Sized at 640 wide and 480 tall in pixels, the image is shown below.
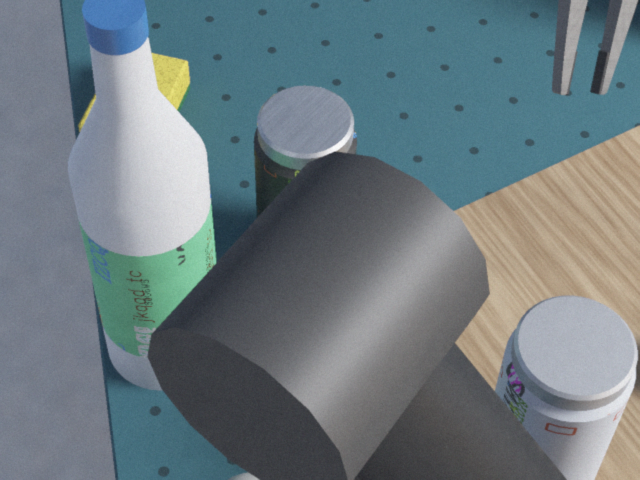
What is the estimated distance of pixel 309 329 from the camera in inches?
14.07

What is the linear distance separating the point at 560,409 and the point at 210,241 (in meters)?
0.223

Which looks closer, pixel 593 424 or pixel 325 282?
pixel 325 282

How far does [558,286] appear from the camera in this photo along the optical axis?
885 millimetres

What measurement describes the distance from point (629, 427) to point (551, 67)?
0.317m

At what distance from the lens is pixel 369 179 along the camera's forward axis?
388 millimetres

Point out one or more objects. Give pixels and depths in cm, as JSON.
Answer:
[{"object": "jar", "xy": [569, 379], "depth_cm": 66.9}]

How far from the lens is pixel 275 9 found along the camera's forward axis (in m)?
1.043

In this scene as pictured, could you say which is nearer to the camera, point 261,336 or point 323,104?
point 261,336

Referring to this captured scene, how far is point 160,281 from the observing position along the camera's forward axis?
73.5cm

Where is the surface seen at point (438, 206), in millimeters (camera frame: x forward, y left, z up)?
(387, -36, 10)

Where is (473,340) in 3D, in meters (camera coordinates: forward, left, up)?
(0.858, -0.102, -0.067)

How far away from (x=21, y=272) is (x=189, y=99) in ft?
2.309

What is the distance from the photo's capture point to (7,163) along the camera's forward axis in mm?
1718

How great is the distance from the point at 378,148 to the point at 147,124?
32.6 centimetres

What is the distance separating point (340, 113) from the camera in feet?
2.592

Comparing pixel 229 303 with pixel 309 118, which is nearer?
pixel 229 303

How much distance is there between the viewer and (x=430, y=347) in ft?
1.257
